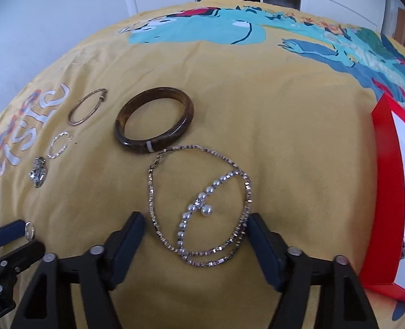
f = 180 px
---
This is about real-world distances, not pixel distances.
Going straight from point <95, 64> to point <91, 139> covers 9 inches.
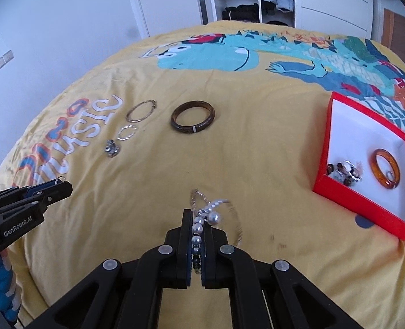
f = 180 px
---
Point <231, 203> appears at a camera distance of 8 inches.
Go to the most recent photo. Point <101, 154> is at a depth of 11 inches.
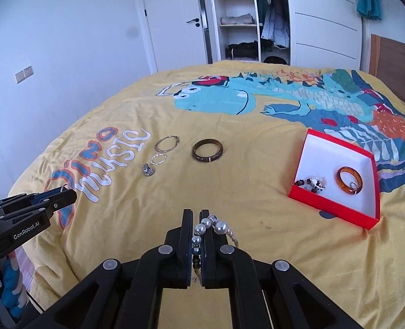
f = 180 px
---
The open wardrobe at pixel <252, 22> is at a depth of 47 inches.
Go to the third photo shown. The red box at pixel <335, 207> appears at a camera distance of 10 inches.
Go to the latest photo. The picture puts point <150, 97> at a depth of 30 inches.
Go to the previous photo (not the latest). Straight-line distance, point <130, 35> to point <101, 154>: 89 inches.
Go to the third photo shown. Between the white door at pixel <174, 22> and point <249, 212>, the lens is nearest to point <249, 212>.
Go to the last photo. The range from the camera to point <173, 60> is 80 inches.
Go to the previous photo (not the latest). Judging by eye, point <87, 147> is 11 inches from the camera.
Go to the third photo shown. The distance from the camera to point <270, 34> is 46 inches.
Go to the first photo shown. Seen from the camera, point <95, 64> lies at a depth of 10 inches.
